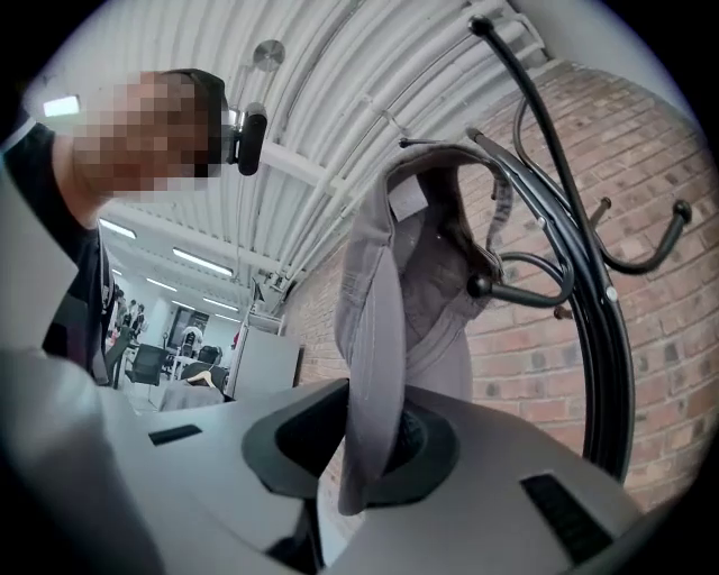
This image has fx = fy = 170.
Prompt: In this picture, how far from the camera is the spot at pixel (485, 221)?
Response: About 534 millimeters.

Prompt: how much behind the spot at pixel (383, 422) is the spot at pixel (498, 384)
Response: About 285 millimeters.

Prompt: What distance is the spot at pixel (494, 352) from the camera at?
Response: About 399 millimeters.

